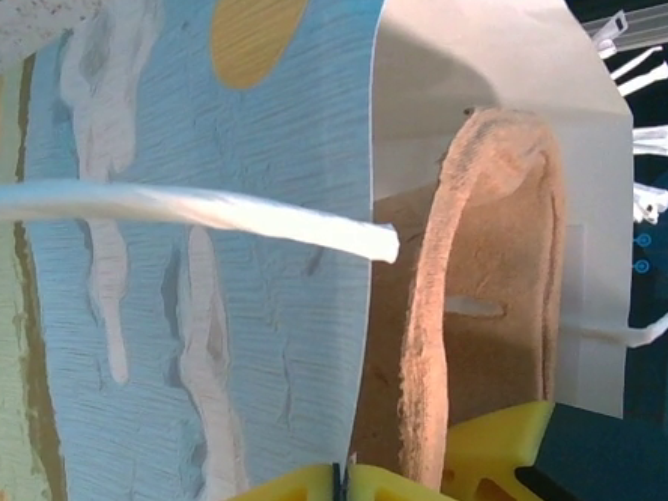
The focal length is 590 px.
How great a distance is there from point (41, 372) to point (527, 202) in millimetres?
160

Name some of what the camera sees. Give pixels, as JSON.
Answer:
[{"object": "bag", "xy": [197, 267]}]

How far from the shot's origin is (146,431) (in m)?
0.14

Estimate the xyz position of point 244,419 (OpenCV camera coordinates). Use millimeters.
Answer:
(-18, 33, 114)

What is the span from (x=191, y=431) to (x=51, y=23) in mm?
272

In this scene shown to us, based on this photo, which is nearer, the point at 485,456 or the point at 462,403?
the point at 485,456

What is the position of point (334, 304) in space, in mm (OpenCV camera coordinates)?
(0, 9, 98)

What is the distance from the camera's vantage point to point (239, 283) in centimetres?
11.5

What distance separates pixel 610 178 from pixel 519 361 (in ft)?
0.25

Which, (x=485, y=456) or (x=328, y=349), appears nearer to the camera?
(x=328, y=349)

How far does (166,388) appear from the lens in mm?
133

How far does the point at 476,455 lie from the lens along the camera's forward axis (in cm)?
14.1

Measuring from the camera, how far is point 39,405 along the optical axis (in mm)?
169

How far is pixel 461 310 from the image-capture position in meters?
0.20

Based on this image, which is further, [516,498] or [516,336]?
[516,336]

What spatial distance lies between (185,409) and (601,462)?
3.87 inches

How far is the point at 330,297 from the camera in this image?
9.8cm

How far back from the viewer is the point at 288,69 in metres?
0.11
